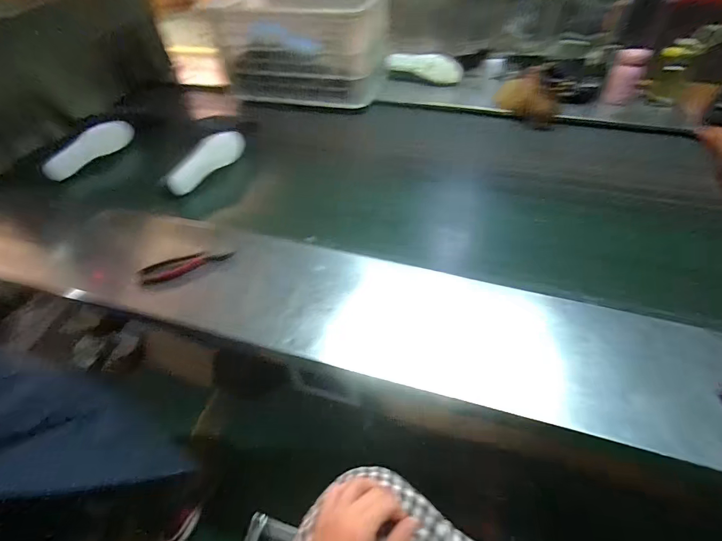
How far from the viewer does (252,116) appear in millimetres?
1371

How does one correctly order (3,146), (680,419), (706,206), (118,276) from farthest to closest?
(118,276), (3,146), (706,206), (680,419)

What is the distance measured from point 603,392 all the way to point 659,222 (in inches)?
24.30

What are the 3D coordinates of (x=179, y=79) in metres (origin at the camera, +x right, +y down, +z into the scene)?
(-0.769, -0.812, 1.594)

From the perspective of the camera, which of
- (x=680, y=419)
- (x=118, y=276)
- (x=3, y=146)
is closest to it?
(x=680, y=419)

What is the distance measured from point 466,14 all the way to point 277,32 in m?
0.67

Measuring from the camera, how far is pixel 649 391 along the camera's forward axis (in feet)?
1.96

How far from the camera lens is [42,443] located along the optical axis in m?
1.26

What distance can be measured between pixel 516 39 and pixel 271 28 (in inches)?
36.65

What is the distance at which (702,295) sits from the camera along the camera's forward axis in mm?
860

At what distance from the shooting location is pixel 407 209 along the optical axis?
59.52 inches

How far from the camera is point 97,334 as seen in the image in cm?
140.1

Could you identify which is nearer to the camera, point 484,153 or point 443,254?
point 484,153

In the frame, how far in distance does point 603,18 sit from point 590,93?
28.5 cm

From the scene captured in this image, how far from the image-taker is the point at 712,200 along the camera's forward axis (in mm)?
863

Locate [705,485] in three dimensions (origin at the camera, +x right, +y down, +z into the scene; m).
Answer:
(0.462, 0.289, 0.504)

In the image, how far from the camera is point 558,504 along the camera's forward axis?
67.3cm

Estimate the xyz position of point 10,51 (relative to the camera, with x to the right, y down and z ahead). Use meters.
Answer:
(-0.984, -0.616, 1.056)

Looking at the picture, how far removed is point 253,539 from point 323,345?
0.52 meters

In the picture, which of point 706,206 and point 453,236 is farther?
point 453,236

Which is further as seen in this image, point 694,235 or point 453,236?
point 453,236

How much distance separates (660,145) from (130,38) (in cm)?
176.5

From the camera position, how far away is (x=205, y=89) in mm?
1497
